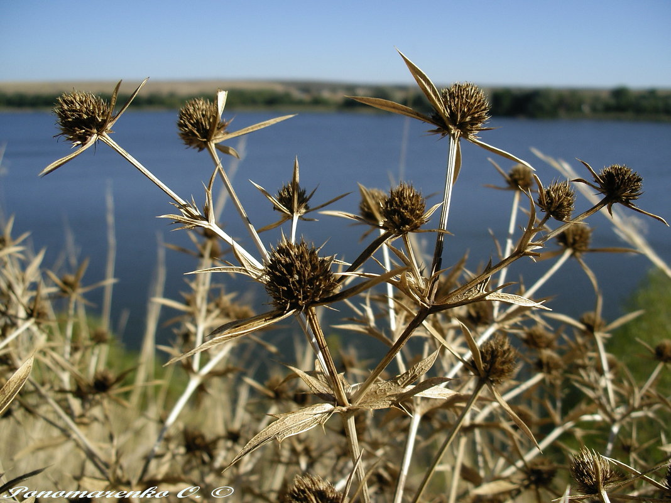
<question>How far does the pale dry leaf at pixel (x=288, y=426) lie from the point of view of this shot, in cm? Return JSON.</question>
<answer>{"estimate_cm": 11.9}</answer>
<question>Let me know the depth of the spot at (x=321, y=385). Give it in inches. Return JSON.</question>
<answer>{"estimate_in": 5.0}</answer>
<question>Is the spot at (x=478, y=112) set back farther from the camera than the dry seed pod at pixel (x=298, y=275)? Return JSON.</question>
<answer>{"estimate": true}</answer>
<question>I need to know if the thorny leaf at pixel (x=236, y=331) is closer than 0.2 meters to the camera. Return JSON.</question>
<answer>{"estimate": true}</answer>
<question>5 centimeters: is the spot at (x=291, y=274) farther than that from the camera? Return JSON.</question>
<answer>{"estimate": true}</answer>
